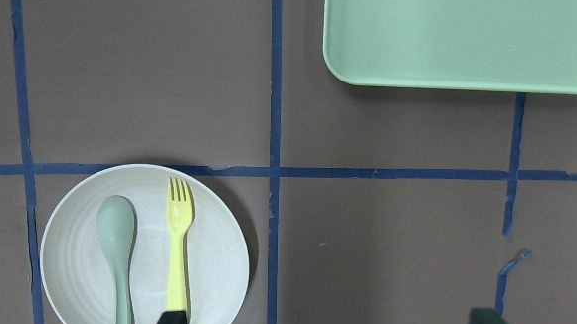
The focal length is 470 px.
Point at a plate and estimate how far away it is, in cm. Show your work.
Position in the image: (74, 267)
Edges: (42, 275), (246, 247)
Span in pixels = √((246 − 42)² + (275 − 247)²) = 206 px
Actual span ≈ 20.0 cm
Distance from the camera = focal length × actual span ÷ span in pixels = 470 × 20.0 ÷ 206 = 45.6 cm
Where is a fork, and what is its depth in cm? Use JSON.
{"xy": [180, 213], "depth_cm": 45.8}
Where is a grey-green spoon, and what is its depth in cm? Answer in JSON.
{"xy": [116, 215], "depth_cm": 45.5}
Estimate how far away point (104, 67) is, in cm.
44.1
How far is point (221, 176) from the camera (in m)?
0.463
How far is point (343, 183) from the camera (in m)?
0.466
